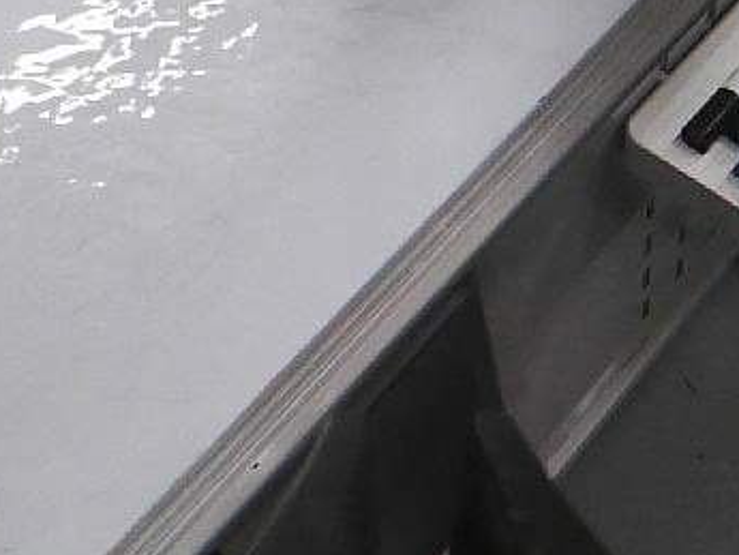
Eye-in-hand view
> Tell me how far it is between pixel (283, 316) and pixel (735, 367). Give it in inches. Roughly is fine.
38 inches.
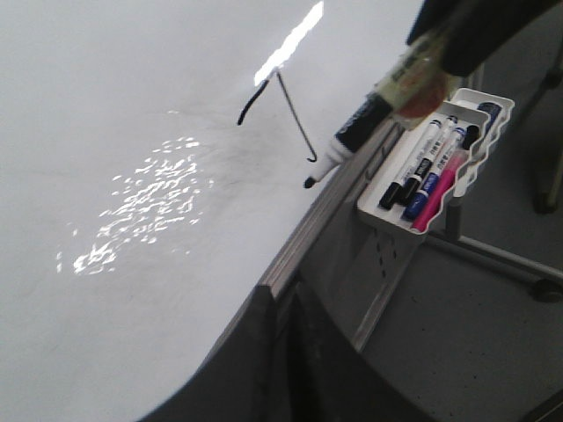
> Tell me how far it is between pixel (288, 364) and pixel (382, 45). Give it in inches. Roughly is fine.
14 inches.
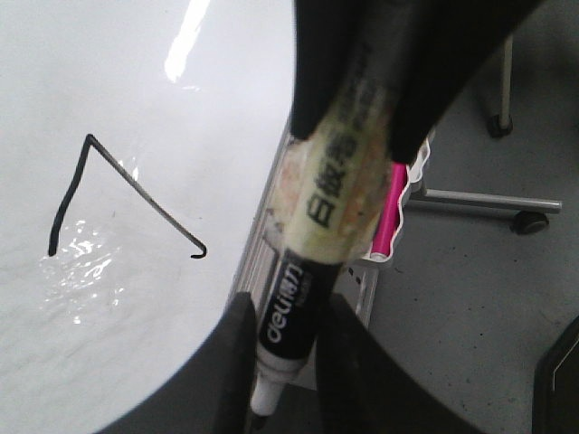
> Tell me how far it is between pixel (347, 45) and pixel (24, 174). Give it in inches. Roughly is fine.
7 inches.
